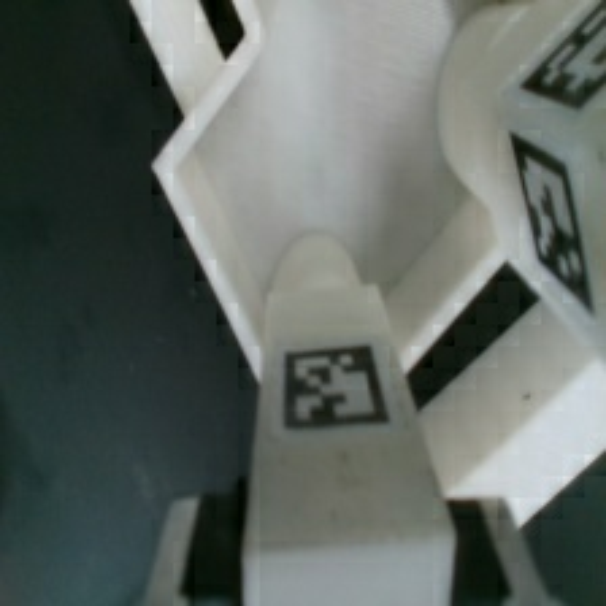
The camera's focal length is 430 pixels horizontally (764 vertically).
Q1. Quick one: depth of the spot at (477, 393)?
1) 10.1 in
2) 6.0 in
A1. 2

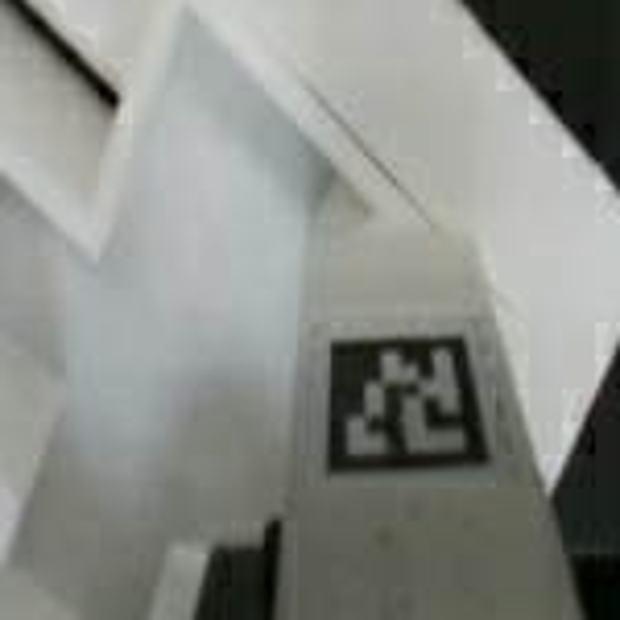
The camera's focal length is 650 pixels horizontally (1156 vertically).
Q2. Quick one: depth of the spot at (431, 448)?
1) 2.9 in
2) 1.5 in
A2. 1

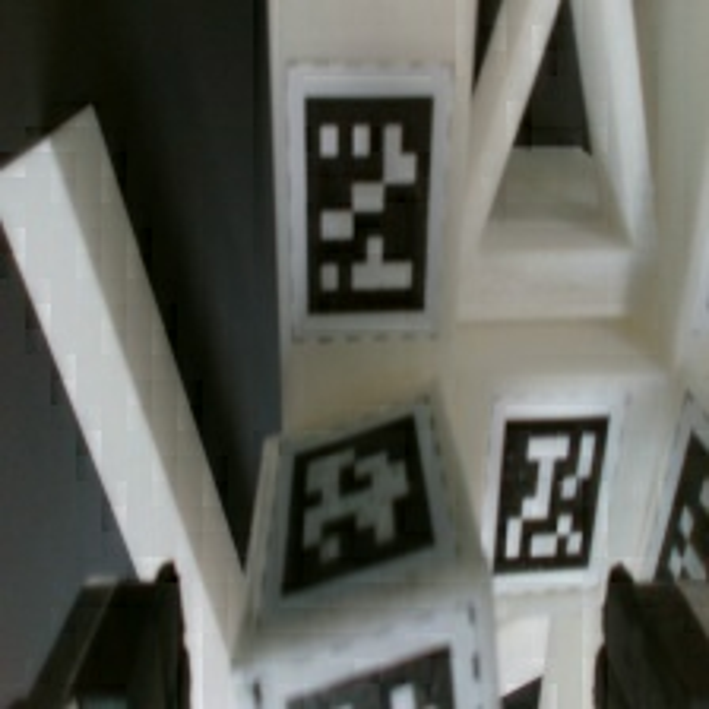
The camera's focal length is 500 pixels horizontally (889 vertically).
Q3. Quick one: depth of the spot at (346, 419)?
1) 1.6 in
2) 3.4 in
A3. 2

